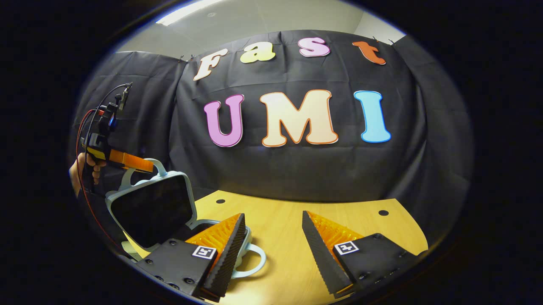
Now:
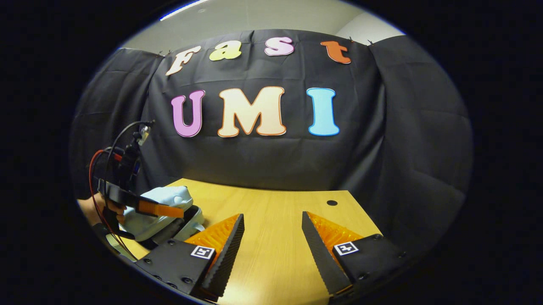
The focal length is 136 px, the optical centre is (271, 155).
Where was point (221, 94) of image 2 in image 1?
[262, 98]
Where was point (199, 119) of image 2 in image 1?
[239, 127]
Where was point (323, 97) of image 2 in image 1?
[371, 100]
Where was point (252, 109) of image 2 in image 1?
[299, 114]
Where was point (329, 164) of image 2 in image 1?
[381, 173]
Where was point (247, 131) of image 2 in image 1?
[296, 140]
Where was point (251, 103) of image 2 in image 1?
[297, 108]
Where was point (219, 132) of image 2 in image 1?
[264, 141]
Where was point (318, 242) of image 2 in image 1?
on the gripper
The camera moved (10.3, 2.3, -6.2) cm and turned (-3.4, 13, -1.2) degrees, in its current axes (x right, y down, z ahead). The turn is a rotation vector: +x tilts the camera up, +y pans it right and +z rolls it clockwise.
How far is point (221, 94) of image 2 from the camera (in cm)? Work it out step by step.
Match in image 1: (262, 98)
Lens distortion: too large to triangulate
Estimated depth: about 66.2 cm
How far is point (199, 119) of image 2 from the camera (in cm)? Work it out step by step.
Match in image 1: (239, 127)
Lens distortion: too large to triangulate
Estimated depth: about 68.4 cm
